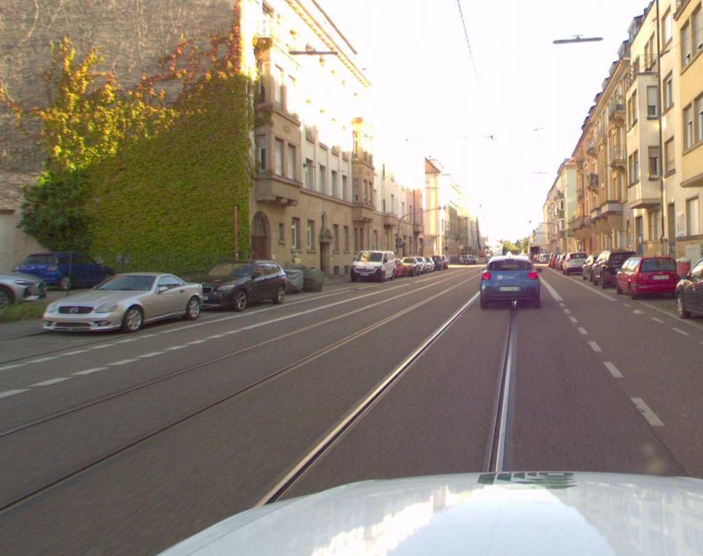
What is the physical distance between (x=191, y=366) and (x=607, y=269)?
746 inches

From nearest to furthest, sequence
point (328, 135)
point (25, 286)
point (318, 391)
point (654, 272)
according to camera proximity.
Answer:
point (318, 391)
point (654, 272)
point (25, 286)
point (328, 135)

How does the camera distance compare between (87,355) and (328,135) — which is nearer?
(87,355)

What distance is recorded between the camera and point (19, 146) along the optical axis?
104 ft

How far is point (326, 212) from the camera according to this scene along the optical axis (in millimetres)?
39738

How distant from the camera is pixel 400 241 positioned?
176ft

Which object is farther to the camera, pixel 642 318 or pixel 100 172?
pixel 100 172

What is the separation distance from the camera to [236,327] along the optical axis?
1489 cm

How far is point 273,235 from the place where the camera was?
31980 mm

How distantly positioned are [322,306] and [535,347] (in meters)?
11.3

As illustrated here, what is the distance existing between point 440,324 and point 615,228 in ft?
103

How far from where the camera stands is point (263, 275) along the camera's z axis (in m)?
21.3

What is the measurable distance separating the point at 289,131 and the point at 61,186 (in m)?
10.1

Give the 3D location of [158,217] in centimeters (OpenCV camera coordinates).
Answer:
(-807, -278, 2982)

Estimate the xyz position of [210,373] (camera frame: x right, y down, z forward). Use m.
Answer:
(-1.73, 1.26, 8.89)

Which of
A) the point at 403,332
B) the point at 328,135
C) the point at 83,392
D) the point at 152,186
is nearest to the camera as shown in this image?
the point at 83,392

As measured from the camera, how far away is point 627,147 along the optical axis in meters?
31.0

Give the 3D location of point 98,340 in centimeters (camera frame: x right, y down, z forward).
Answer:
(-489, 123, 1421)

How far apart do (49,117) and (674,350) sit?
30.4 m

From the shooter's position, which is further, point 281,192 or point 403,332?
point 281,192

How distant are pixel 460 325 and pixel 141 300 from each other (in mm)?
7466

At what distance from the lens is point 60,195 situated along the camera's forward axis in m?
30.7

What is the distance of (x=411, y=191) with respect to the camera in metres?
68.0
